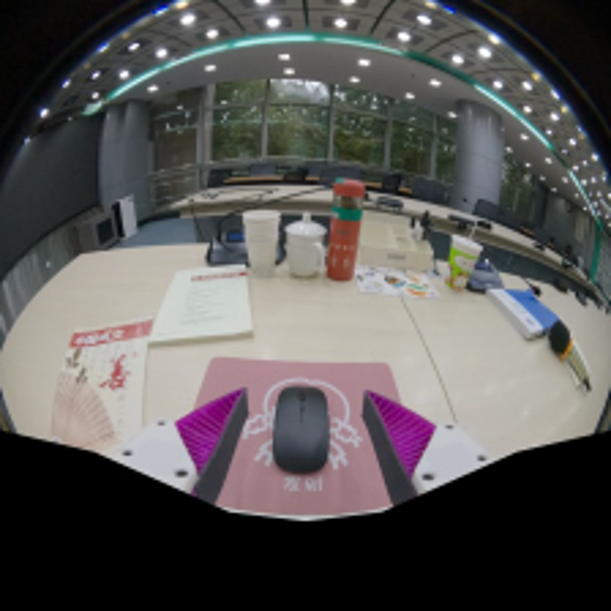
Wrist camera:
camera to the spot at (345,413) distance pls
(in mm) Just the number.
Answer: 263
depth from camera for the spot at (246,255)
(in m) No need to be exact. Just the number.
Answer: 0.59
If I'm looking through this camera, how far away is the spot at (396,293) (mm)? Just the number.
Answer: 509
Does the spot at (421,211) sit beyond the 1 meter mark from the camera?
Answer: Yes.
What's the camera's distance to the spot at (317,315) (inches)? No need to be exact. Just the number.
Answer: 17
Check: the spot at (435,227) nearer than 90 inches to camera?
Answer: Yes.
